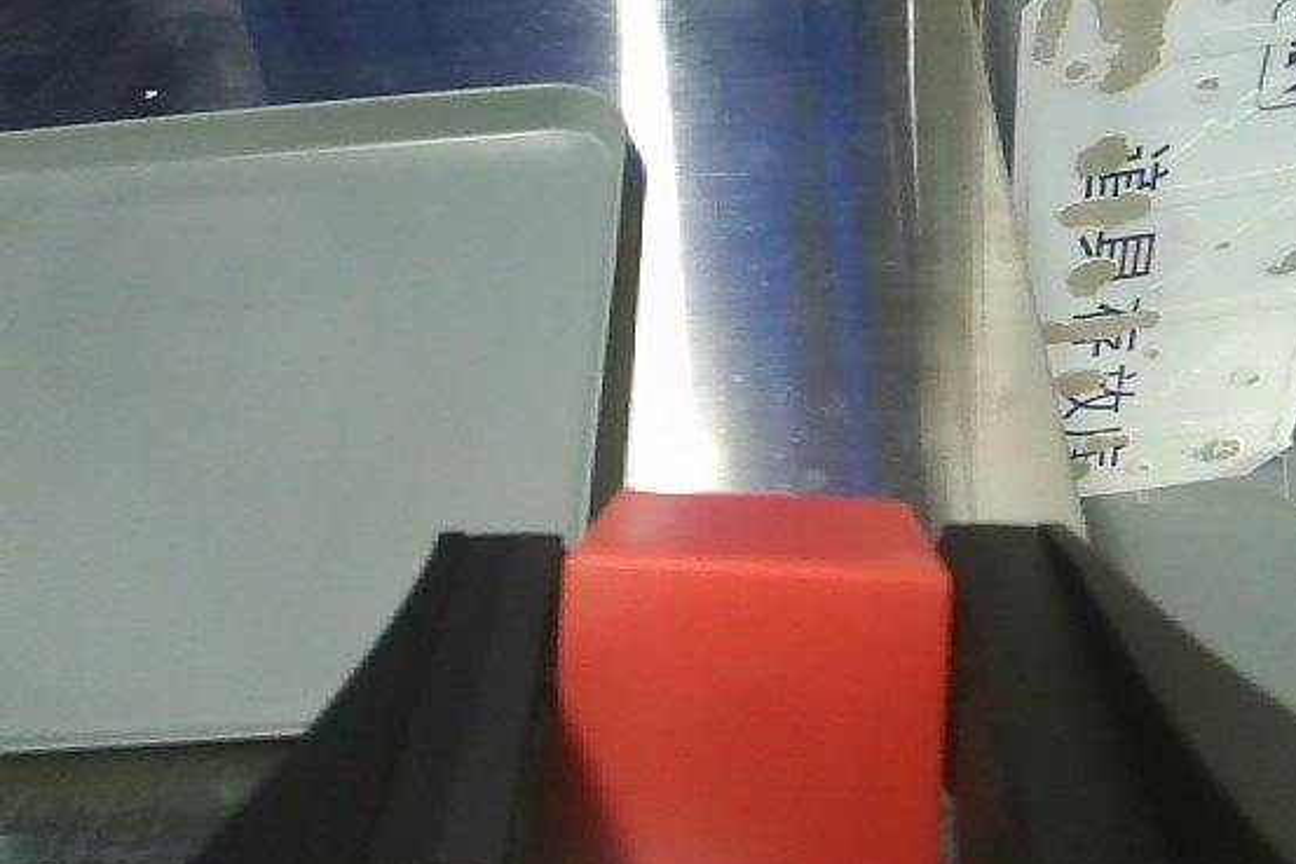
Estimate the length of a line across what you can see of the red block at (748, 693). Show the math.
Real size ≈ 3.2 cm
Edges: (558, 693), (947, 693)
Size in pixels = 947 − 558 = 389 px
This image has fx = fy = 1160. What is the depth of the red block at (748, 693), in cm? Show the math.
Distance from the camera = focal length × real size / size in pixels = 1160 × 3.2 / 389 = 9.5 cm
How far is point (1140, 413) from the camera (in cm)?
111.8
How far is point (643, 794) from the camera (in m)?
0.096
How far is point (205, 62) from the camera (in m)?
0.514
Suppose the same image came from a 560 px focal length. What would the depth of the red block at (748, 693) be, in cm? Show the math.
Distance from the camera = focal length × real size / size in pixels = 560 × 3.2 / 389 = 4.6 cm
